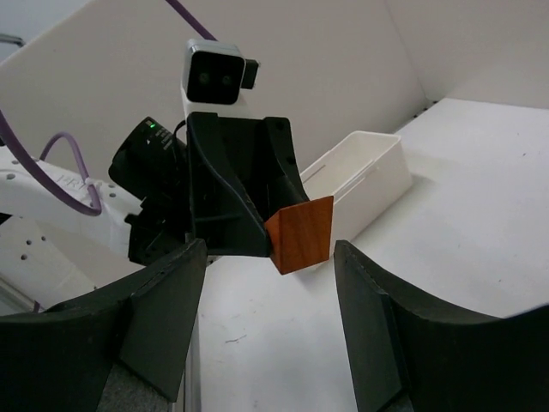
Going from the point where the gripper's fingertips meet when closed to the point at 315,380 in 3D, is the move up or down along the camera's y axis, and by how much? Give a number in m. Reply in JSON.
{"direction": "down", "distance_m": 0.194}

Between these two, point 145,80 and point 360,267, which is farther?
point 145,80

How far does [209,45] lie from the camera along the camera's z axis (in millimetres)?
246

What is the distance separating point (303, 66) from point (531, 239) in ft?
1.805

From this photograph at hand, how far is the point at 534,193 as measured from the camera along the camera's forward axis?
1.418 ft

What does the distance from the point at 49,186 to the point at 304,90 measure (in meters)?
0.567

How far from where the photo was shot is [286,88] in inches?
29.50

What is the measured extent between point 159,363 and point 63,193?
306 mm

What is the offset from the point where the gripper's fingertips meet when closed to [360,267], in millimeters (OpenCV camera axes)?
(31, 1, -42)

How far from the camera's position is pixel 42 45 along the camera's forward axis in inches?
23.50

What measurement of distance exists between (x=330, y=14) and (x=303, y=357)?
67.1 cm

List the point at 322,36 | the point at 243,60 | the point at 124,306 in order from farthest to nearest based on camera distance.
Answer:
the point at 322,36
the point at 243,60
the point at 124,306

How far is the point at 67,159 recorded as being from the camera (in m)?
0.669

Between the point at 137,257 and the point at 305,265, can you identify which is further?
the point at 137,257

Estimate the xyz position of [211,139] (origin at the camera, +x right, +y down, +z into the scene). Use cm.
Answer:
(-4.9, -4.4, 23.2)

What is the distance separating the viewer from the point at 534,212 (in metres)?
0.411

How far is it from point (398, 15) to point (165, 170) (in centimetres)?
66.3

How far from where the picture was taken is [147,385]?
87 mm

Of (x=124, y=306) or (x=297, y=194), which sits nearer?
(x=124, y=306)

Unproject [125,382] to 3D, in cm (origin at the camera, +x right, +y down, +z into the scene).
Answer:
(-3.5, 4.0, 7.5)

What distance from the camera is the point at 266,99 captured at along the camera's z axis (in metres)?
0.747

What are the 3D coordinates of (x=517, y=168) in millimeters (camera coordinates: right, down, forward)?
(340, -51, 481)

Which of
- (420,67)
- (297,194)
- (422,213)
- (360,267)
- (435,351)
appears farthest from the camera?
(420,67)

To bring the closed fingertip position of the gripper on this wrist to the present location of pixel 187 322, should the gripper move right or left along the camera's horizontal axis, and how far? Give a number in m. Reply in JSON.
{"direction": "left", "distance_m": 0.028}

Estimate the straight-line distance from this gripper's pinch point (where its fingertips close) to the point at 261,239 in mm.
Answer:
33

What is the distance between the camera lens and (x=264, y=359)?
1.545 ft

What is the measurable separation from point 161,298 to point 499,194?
0.500 metres
